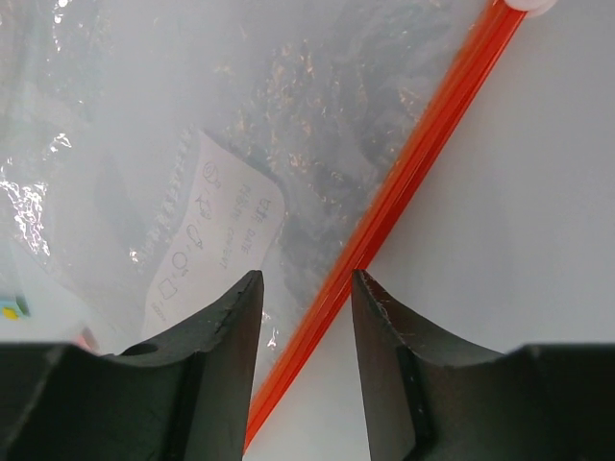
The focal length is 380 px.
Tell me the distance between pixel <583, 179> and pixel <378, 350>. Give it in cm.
8.5 cm

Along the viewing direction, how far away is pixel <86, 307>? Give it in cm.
25.0 cm

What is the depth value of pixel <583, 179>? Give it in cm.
11.5 cm

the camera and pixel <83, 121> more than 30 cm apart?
no

